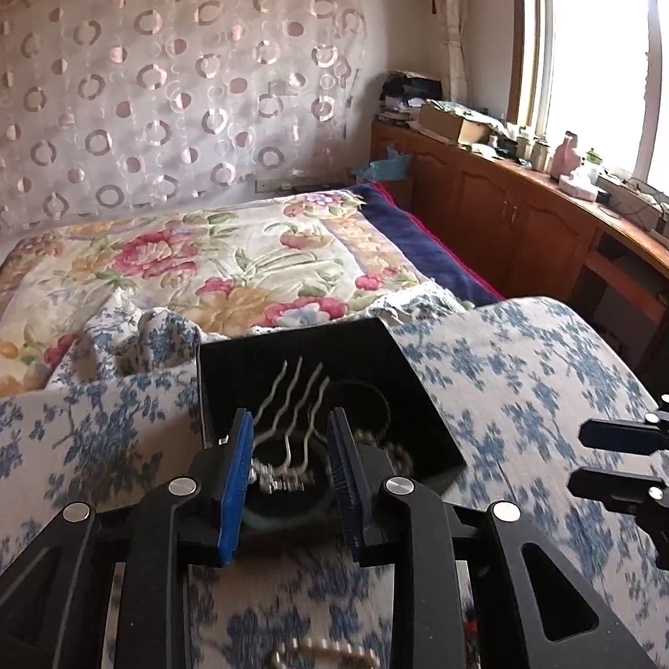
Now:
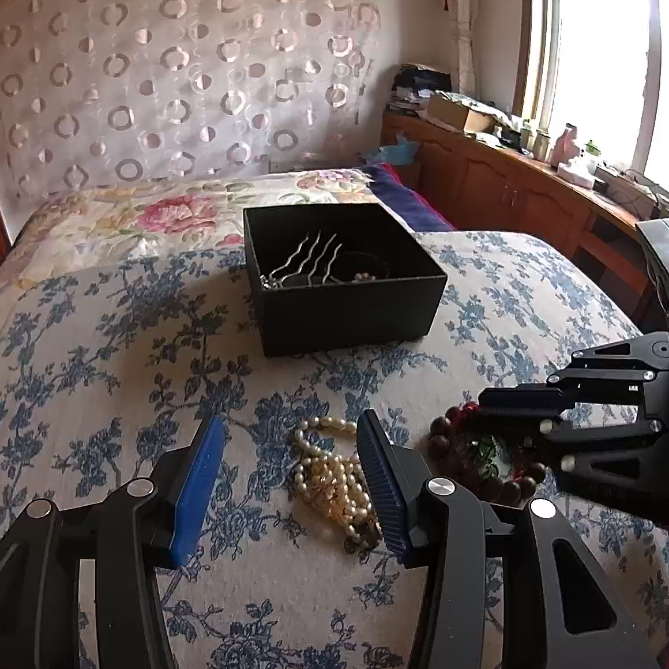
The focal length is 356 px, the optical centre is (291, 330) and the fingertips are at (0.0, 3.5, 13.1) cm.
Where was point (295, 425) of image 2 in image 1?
[271, 648]
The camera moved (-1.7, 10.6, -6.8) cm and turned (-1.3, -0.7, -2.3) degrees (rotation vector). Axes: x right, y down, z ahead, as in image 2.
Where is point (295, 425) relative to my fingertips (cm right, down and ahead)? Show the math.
In image 1: (271, 648)
Lens distortion: too large to triangulate
Depth by eye ≈ 20.2 cm
Right of the camera = (x - centre x) × depth / focal length = (295 - 291) × 20.2 / 356 = 0.2 cm
Down from the camera = (y - centre y) × depth / focal length = (425 - 330) × 20.2 / 356 = 5.4 cm
From the fingertips = (right, down, depth) - fingertips = (0.2, 5.4, 20.2) - (0.0, 3.5, 13.1) = (0.2, 1.9, 7.1) cm
Is that point where the fingertips would close? no
